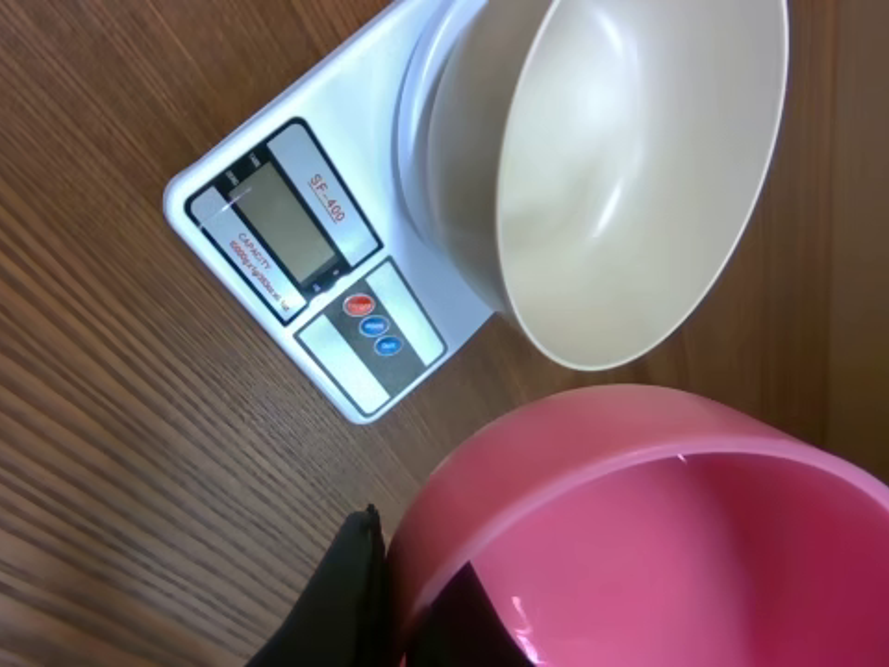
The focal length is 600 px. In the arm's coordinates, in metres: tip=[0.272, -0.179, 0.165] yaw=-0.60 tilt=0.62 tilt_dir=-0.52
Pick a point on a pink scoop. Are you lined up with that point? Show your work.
Pink scoop: pixel (673, 540)
Spot straight below the gripper: (129, 269)
Gap right in the picture ≈ 0.045 m
Gap up in the picture ≈ -0.006 m
Picture right, in the arm's axes = (cos(yaw), sin(yaw)) = (cos(-0.60), sin(-0.60)) = (0.825, -0.565)
Picture up, in the arm's axes = (-sin(yaw), cos(yaw)) = (0.565, 0.825)
Move = gap right × picture right + gap up × picture up = 0.045 × (0.825, -0.565) + (-0.006) × (0.565, 0.825) = (0.034, -0.030) m
Goal = tip + move = (0.272, -0.179) + (0.034, -0.030) = (0.306, -0.209) m
Length of the move = √(0.034² + (-0.030)²) = 0.045 m
Lined up (within 0.02 m)? 0.045 ≥ 0.02, so no
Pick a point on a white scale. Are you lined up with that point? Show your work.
White scale: pixel (295, 206)
Spot straight below the gripper: (129, 269)
Gap right in the picture ≈ 0.061 m
Gap up in the picture ≈ 0.021 m
Picture right, in the arm's axes = (cos(yaw), sin(yaw)) = (cos(-0.60), sin(-0.60)) = (0.825, -0.565)
Picture up, in the arm's axes = (-sin(yaw), cos(yaw)) = (0.565, 0.825)
Move = gap right × picture right + gap up × picture up = 0.061 × (0.825, -0.565) + 0.021 × (0.565, 0.825) = (0.062, -0.017) m
Goal = tip + move = (0.272, -0.179) + (0.062, -0.017) = (0.334, -0.196) m
Length of the move = √(0.062² + (-0.017)²) = 0.064 m
Lined up (within 0.02 m)? 0.064 ≥ 0.02, so no
